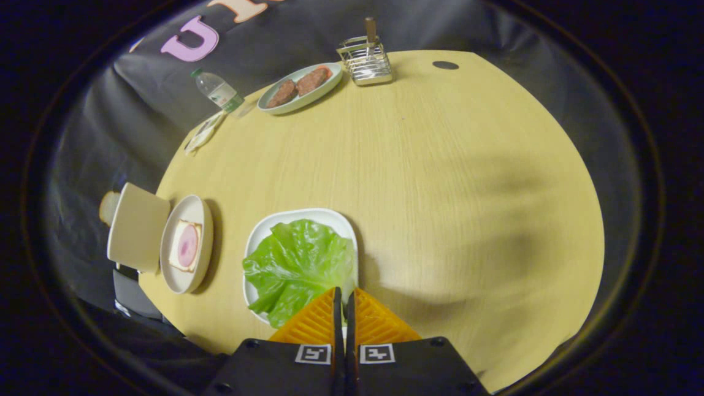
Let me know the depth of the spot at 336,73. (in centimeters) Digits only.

37.1

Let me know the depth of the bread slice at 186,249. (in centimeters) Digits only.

26.6

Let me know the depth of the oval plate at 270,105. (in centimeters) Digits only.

38.6

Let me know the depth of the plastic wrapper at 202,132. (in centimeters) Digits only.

50.9

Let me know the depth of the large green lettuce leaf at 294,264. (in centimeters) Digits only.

18.0

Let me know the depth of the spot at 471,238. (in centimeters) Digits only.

17.1

